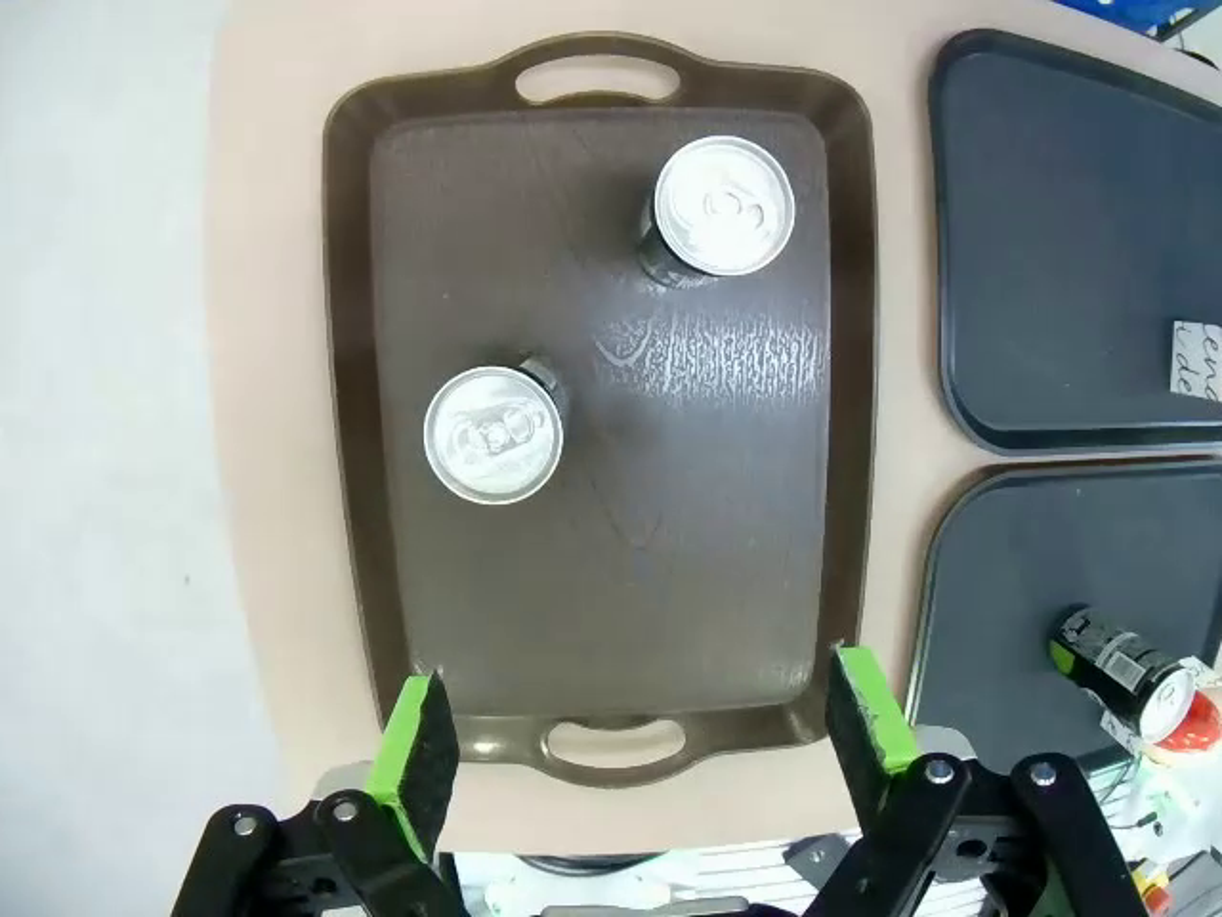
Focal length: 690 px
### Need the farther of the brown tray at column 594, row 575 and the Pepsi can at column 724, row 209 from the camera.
In terms of distance to the camera, between the brown tray at column 594, row 575 and the Pepsi can at column 724, row 209 the larger belongs to the brown tray.

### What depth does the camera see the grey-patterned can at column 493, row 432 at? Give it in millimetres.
The camera sees the grey-patterned can at column 493, row 432 at a depth of 252 millimetres.

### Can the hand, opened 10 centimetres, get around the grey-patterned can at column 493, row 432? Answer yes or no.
yes

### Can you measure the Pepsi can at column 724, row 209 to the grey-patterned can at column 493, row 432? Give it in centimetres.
The distance from the Pepsi can at column 724, row 209 to the grey-patterned can at column 493, row 432 is 11.7 centimetres.

